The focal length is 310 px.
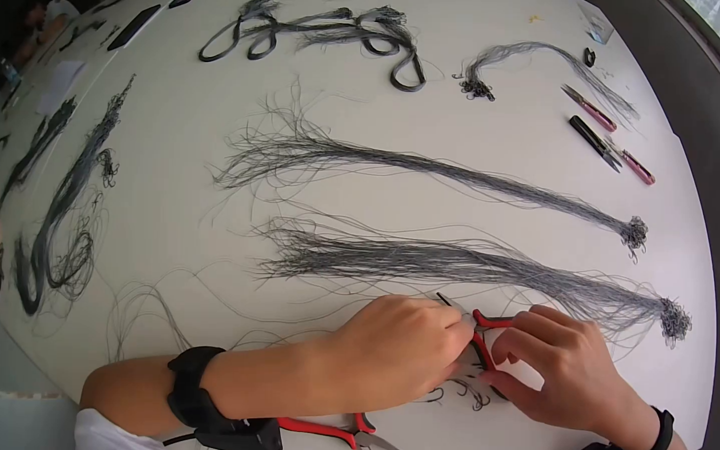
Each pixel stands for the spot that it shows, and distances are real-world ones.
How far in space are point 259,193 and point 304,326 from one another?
0.132 metres

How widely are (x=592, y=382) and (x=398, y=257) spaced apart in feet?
0.604

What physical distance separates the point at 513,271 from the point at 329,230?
0.171 metres

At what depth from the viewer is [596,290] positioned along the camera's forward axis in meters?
0.245

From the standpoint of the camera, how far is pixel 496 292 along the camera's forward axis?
0.248 metres

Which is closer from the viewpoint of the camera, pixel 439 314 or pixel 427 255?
pixel 439 314

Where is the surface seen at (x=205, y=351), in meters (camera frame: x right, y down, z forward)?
(-0.108, 0.082, 0.178)

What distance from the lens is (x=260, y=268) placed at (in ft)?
0.850

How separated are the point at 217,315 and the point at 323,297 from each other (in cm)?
9.9

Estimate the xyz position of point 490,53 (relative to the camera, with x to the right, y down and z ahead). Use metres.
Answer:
(0.179, -0.255, 0.368)

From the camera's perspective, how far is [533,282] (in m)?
0.250

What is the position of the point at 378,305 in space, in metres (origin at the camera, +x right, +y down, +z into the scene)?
(0.011, 0.051, 0.192)

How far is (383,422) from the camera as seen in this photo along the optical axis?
21.1 cm

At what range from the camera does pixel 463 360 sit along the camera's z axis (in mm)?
228

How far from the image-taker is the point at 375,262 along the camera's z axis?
259 mm

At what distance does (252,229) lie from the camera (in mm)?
273

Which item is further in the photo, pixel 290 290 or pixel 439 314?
pixel 290 290

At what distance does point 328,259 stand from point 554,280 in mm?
215

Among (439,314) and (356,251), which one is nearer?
(439,314)

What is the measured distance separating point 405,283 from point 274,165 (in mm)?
171

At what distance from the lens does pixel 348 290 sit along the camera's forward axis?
25.2cm
